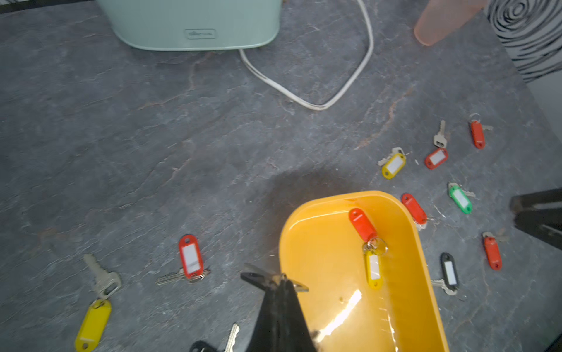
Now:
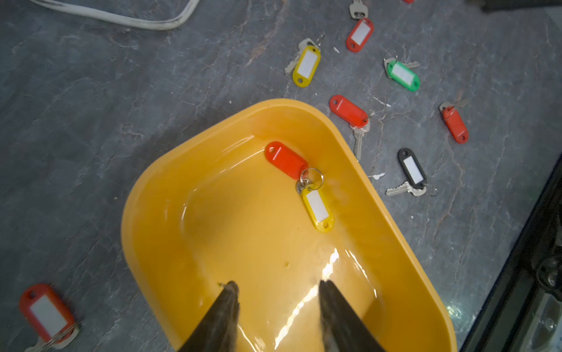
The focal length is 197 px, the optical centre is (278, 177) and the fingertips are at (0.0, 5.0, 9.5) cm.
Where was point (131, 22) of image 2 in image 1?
[295, 98]
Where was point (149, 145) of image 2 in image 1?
[280, 176]
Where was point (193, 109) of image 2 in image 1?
[313, 165]
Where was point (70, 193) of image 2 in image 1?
[227, 187]
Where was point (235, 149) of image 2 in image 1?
[333, 204]
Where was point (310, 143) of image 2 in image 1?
[385, 222]
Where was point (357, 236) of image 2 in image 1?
[397, 303]
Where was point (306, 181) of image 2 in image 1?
[372, 246]
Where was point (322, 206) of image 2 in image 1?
[377, 269]
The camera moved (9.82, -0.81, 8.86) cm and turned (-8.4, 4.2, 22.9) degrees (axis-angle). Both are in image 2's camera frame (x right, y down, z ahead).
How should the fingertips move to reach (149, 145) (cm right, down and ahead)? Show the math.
Same point in image 1: (280, 176)
Lens distortion: small
Without the rotation = (280, 176) rotated by (8.4, -4.2, -22.9) degrees = (260, 150)
Parallax in x = 260 - 149 = 111 px
Pixels from centre = 260 - 278 = -18 px
Depth = (focal length * move right - pixels from centre * move ahead) / parallax = (197 * 9.82 - (-18) * 8.86) / 111 = (1934.54 - (-159.48)) / 111 = 2094.02 / 111 = 18.9 cm
Right of the camera: about -12.5 cm
Down from the camera: about -2.9 cm
Offset = (right, down, depth) - fingertips = (-12.5, -2.9, 18.9) - (0.0, 5.0, 9.5) = (-12.5, -7.9, 9.4) cm
Between the fingers? no
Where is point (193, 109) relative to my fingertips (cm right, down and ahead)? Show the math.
Same point in image 1: (313, 165)
Lens distortion: small
Without the rotation = (313, 165) rotated by (8.4, -4.2, -22.9) degrees = (286, 126)
Parallax in x = 286 - 193 = 93 px
Pixels from centre = 286 - 278 = 8 px
Depth = (focal length * move right - pixels from centre * move ahead) / parallax = (197 * 9.82 - 8 * 8.86) / 93 = (1934.54 - 70.88) / 93 = 1863.66 / 93 = 20.0 cm
Right of the camera: about -8.7 cm
Down from the camera: about -6.4 cm
Offset = (right, down, depth) - fingertips = (-8.7, -6.4, 20.0) - (0.0, 5.0, 9.5) = (-8.7, -11.4, 10.5) cm
Between the fingers? no
